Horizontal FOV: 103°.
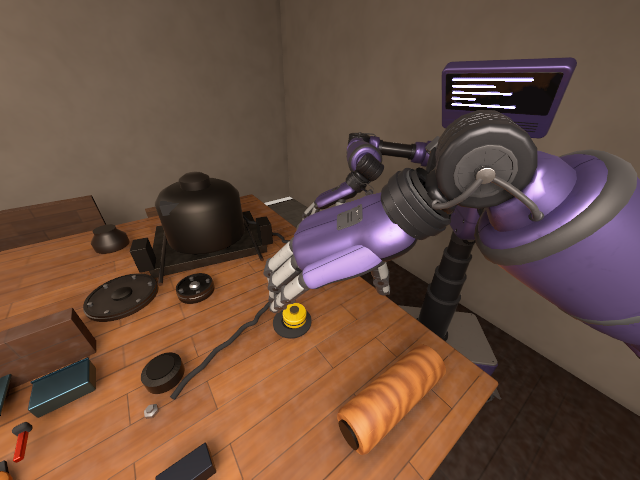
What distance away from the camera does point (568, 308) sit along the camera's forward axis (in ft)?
0.892

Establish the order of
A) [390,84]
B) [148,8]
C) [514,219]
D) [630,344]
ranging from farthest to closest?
[148,8]
[390,84]
[630,344]
[514,219]

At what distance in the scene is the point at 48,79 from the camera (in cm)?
207.4

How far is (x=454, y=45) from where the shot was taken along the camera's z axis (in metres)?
1.605

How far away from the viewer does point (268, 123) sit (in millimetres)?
3315

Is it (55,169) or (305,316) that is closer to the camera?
(305,316)

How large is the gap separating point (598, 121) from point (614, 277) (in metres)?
1.599

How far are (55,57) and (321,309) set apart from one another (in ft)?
9.685

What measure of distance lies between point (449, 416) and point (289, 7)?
365.2cm

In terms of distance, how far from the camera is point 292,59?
2928 millimetres

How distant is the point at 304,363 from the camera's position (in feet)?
2.779

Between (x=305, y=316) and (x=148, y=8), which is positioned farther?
(x=148, y=8)

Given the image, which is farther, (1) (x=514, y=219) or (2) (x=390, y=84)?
(2) (x=390, y=84)

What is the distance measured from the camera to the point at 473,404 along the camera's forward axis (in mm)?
749

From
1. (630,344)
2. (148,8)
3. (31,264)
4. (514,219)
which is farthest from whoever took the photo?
(148,8)

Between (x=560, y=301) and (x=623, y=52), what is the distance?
162.6cm

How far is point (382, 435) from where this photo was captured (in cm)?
62.2

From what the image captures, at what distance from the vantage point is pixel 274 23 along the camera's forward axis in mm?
2857

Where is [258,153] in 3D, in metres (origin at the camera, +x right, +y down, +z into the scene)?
(-0.830, -1.167, 3.412)

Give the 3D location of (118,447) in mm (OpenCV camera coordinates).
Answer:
(-515, 531, 647)

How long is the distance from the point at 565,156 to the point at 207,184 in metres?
1.293

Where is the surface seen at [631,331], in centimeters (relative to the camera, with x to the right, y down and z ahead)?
(31.4, 9.2, 25.5)

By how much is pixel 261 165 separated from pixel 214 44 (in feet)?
4.471
